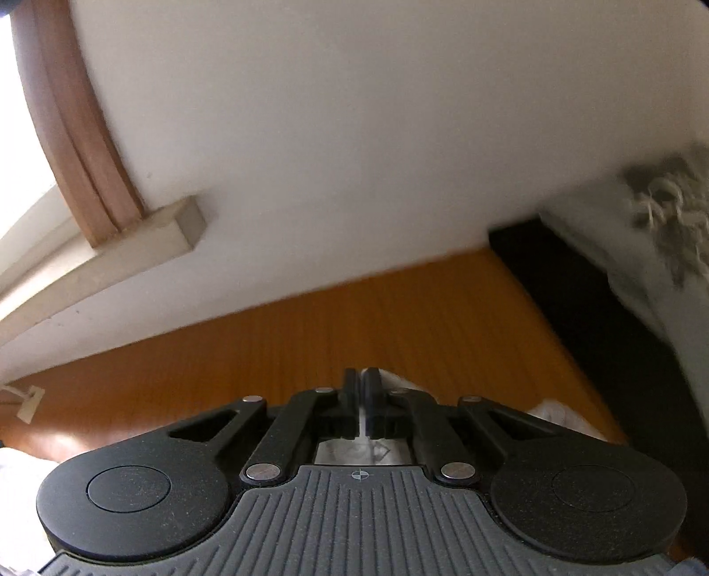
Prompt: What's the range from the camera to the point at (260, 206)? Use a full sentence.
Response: In this image, the depth of the point at (260, 206) is roughly 23.0 centimeters.

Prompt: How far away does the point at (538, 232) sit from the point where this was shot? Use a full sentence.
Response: From the viewpoint of this photo, the point at (538, 232) is 24.4 centimeters away.

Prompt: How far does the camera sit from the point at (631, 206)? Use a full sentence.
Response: The point at (631, 206) lies at roughly 19.7 centimeters from the camera.

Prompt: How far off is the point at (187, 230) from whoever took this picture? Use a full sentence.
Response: The scene depth at the point at (187, 230) is 20.6 centimeters.

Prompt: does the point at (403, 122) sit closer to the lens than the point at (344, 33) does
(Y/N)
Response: N

